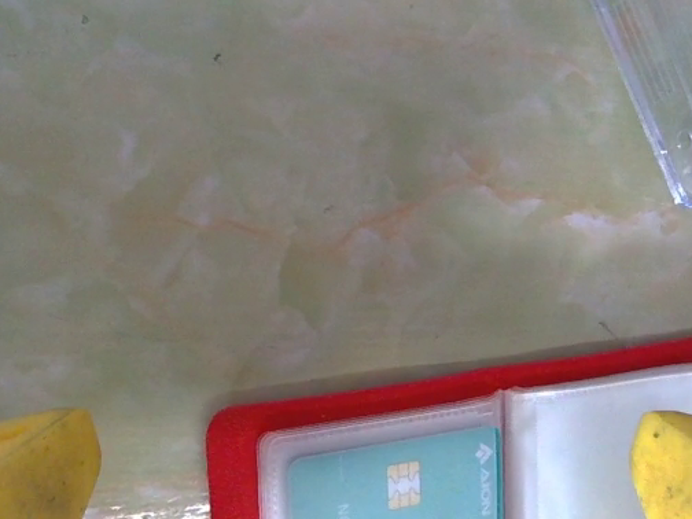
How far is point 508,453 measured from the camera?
5.61 inches

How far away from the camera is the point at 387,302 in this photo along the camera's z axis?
138mm

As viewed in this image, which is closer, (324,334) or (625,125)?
(324,334)

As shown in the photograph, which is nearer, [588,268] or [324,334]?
[324,334]

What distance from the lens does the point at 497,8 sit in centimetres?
14.3

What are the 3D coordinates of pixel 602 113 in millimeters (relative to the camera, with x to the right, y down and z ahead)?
(75, -43, 154)

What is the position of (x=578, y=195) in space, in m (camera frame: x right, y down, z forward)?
(0.067, -0.018, 0.153)

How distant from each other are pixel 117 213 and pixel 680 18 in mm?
171

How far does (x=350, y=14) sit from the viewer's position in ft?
0.43

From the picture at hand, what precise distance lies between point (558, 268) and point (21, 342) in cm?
13.5

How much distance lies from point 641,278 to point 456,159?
7.1 centimetres

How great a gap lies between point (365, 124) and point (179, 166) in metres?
0.05

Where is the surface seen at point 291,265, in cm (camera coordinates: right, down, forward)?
(-1.3, 0.1, 13.1)

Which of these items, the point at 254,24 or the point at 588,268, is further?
the point at 588,268

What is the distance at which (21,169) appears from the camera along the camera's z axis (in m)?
0.11

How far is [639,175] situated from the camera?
15.8 cm

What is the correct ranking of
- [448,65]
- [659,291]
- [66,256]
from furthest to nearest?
[659,291] → [448,65] → [66,256]

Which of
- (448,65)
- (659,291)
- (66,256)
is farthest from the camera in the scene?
(659,291)

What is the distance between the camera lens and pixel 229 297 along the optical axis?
12.7 cm

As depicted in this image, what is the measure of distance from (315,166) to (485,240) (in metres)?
0.05

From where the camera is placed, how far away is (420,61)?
0.450ft

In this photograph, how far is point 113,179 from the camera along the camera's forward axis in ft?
0.39

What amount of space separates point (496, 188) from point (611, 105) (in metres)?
0.05
